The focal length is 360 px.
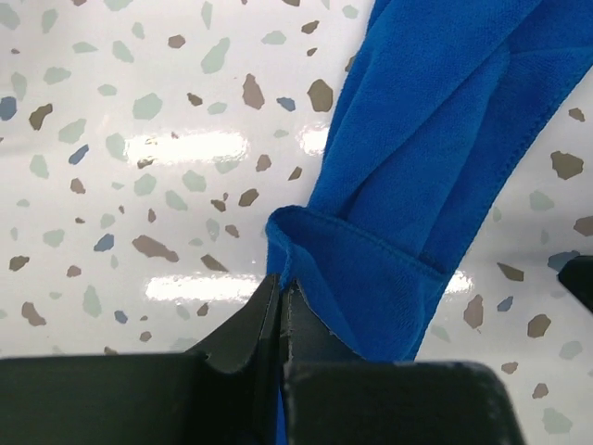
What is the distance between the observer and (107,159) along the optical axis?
225mm

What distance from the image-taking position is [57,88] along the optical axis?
22.2 cm

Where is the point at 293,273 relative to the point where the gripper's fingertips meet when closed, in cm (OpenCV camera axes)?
(0.4, -0.4, 0.2)

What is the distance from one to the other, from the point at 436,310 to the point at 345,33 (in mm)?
174

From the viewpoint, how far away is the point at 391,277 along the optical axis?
0.19 metres

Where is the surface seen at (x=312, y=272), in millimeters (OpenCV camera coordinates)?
(5, 22, 171)

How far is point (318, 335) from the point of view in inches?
3.43

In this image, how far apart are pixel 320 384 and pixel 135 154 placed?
0.742 ft

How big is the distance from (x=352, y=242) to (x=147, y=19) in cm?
18.0

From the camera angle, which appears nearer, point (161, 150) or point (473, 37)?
point (473, 37)

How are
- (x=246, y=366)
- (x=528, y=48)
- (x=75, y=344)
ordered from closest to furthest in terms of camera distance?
(x=246, y=366)
(x=528, y=48)
(x=75, y=344)

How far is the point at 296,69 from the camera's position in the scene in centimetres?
21.2

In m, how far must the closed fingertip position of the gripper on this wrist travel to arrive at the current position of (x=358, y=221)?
0.06

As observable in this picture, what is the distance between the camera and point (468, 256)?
21.7 cm

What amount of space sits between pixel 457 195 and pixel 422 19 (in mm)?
93

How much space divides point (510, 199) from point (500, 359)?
0.10 metres

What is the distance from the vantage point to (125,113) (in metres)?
0.22

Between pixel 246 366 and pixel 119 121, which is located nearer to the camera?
pixel 246 366

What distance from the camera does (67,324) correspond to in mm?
239

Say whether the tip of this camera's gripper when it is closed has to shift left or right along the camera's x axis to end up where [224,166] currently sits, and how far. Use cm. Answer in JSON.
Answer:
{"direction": "left", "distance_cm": 3.9}

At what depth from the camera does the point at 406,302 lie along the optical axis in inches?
7.72

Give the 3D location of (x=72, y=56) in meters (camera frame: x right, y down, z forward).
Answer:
(-0.141, -0.104, 0.220)

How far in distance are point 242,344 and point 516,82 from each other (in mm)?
191

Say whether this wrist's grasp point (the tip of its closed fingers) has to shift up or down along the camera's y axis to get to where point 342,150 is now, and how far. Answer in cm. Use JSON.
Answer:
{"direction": "up", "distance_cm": 6.2}

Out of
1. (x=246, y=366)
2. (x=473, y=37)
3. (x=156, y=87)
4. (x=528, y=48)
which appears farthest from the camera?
(x=156, y=87)

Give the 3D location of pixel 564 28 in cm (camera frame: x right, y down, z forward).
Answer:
(14.3, -10.7, 19.4)

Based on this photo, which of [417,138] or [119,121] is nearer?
[417,138]
